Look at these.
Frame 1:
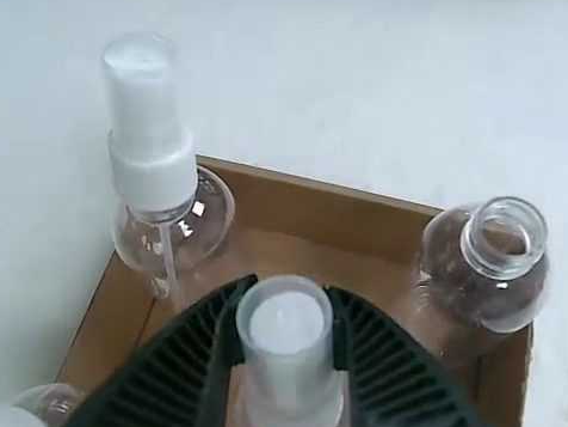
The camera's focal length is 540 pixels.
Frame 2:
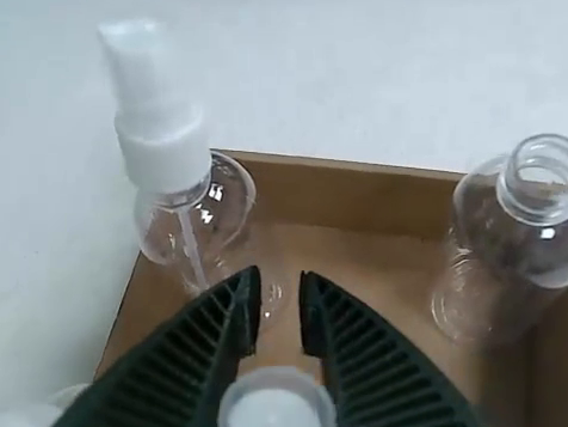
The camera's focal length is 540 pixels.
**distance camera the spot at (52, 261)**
approx. 296 mm

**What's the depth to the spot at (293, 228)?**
approx. 270 mm

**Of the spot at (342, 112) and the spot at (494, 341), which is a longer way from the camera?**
the spot at (342, 112)

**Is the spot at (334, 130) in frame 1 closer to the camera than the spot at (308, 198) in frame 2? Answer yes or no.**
no

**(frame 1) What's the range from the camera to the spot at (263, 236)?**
approx. 273 mm

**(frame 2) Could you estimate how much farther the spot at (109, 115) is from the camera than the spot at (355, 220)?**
approx. 89 mm

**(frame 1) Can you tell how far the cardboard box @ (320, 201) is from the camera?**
approx. 235 mm

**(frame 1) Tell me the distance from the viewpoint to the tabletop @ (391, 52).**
approx. 324 mm

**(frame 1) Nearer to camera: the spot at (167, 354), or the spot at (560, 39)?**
the spot at (167, 354)

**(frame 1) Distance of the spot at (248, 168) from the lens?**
approx. 234 mm

